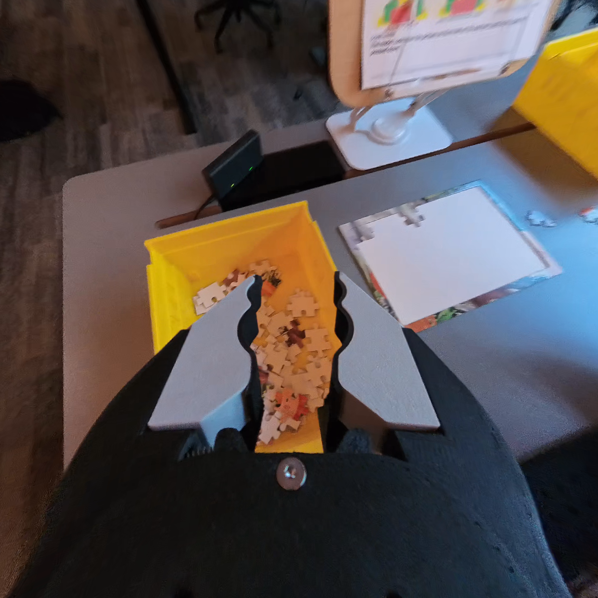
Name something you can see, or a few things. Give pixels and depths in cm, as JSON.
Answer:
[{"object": "worktop", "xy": [485, 356], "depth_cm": 35.8}]

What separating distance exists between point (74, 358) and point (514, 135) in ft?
2.943

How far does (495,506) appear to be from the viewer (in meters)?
0.049

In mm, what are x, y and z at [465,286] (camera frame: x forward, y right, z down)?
(398, 265, -20)

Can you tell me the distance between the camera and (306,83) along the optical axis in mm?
1748

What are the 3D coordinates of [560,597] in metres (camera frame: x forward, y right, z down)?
(0.039, 0.041, 0.047)

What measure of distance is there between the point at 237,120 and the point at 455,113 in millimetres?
1487

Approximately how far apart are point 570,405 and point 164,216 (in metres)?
0.679

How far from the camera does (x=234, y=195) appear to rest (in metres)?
0.468

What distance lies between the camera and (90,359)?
358mm

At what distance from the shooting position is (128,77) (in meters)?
1.776

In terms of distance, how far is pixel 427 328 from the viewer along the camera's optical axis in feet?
1.227

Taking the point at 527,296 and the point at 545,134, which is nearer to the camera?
the point at 527,296

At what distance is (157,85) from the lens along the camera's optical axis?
1745 millimetres

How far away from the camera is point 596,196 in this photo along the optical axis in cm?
46.4

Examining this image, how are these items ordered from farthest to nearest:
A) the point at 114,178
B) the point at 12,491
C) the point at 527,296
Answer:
the point at 12,491 > the point at 114,178 > the point at 527,296

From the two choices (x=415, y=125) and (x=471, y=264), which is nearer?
(x=471, y=264)

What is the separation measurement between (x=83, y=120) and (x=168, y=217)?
191.7 cm
